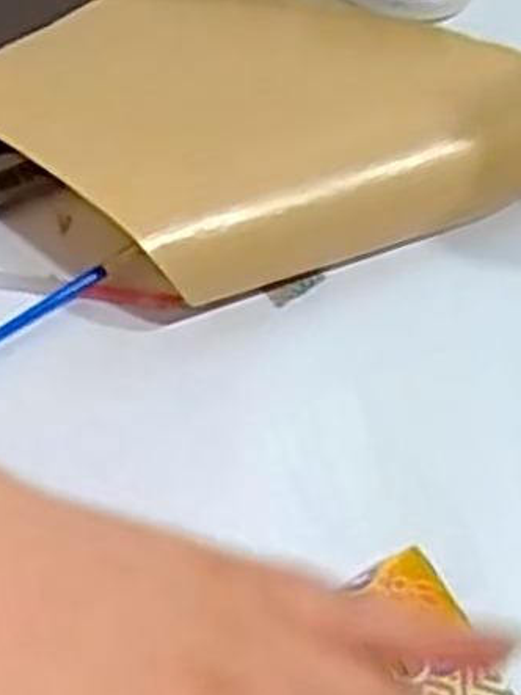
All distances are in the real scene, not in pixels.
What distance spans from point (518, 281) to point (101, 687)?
222mm

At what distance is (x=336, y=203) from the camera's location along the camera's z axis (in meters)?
0.384

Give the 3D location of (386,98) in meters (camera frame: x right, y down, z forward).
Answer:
(0.047, -0.093, 0.407)

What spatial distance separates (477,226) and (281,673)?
8.24 inches

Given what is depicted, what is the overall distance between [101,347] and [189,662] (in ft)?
0.498

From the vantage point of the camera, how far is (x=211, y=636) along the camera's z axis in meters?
0.256

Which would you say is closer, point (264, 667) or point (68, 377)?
point (264, 667)

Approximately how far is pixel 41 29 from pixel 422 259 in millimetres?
166

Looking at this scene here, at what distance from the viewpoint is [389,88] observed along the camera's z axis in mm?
410

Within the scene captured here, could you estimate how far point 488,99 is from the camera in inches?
15.79

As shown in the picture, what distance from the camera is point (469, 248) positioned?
1.330ft

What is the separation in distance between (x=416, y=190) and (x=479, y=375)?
0.072m

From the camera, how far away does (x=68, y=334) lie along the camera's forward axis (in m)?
0.380

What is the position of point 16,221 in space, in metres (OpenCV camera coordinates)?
(-0.087, -0.045, 0.400)

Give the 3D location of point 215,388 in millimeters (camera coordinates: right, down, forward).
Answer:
(-15, 13, 375)

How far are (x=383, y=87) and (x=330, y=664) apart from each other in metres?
0.228

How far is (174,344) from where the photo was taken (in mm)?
382

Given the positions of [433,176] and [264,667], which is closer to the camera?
[264,667]

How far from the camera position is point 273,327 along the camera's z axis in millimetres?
385

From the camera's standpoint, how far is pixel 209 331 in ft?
1.261
